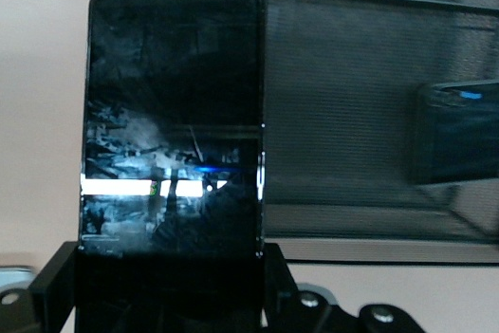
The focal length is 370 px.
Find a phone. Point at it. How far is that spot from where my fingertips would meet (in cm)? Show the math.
Where the fingertips would meet: at (173, 257), depth ≈ 16.4 cm
Phone: at (173, 146), depth ≈ 14.0 cm
Forward = object depth − fingertip depth = 14.0 − 16.4 = -2.4 cm
Right of the fingertips ≈ 0.1 cm
Down from the fingertips ≈ -5.1 cm
Distance = √(forward² + right² + down²) = √((-2.4)² + 0.1² + (-5.1)²) = 5.6 cm
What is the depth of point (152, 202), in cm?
13.9
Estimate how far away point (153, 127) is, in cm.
14.2
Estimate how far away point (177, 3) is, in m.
0.148
